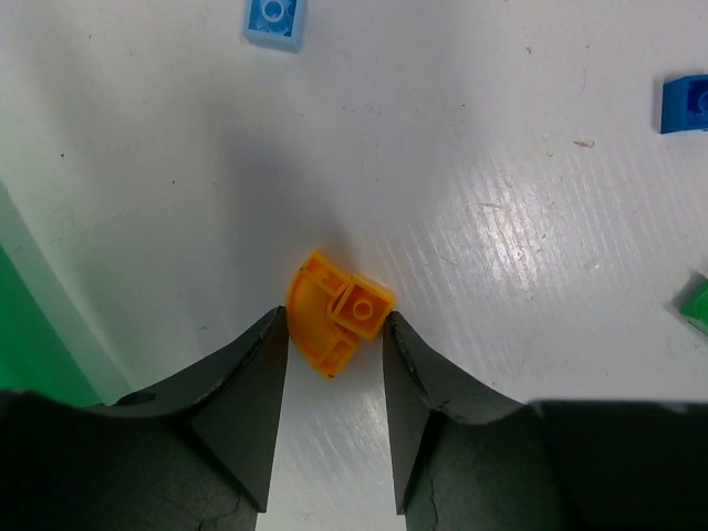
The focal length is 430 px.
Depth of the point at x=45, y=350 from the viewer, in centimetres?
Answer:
14.3
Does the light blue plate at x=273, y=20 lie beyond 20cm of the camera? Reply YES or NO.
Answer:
NO
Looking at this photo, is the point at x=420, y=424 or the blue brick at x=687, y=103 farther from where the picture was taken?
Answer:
blue brick at x=687, y=103
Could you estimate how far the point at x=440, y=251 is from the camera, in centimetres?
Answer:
14.8
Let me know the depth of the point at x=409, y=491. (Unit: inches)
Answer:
3.2
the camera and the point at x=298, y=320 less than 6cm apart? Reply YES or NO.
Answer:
NO
